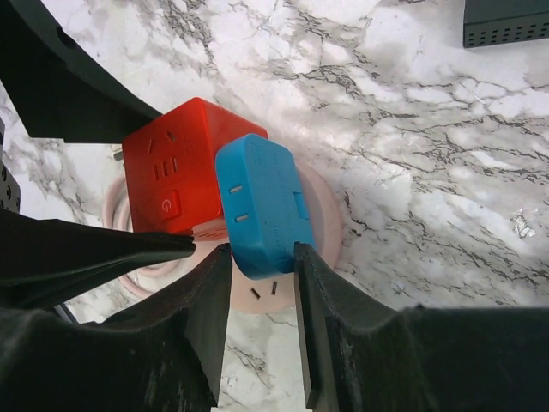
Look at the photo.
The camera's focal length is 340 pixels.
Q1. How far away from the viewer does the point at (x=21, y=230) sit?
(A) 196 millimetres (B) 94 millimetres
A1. B

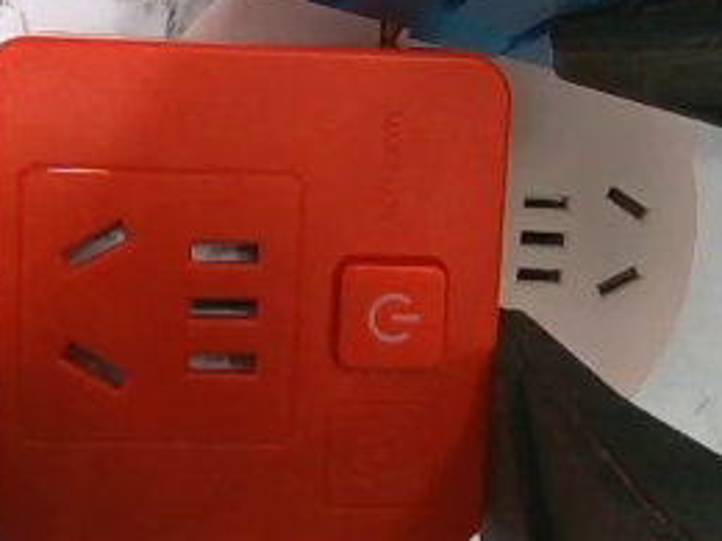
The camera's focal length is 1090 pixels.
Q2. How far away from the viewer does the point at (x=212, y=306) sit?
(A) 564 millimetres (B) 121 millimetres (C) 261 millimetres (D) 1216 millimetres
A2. B

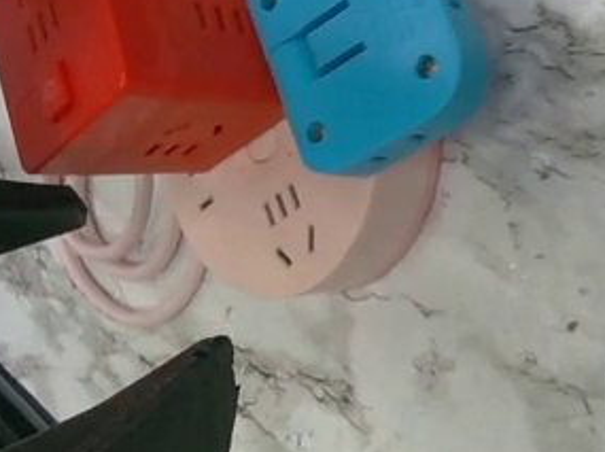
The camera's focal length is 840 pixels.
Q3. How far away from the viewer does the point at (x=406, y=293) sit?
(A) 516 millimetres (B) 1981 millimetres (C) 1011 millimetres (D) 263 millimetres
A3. D

